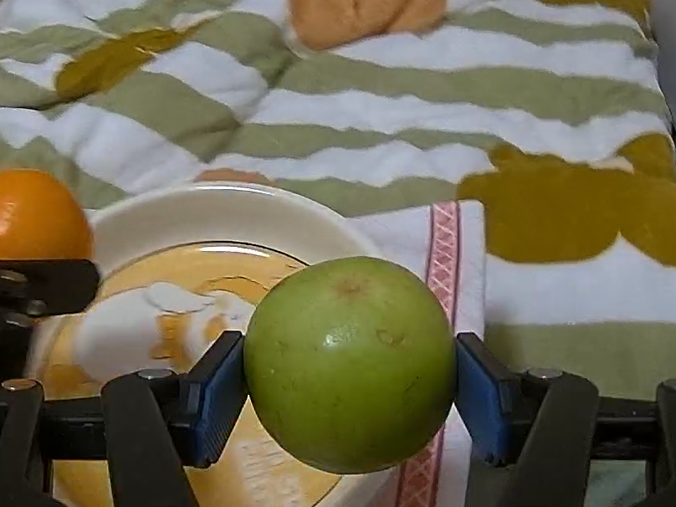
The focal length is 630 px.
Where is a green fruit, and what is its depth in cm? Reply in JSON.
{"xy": [347, 348], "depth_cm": 11.8}
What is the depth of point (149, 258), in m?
0.32
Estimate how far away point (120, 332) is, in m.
0.29
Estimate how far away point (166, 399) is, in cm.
10.3
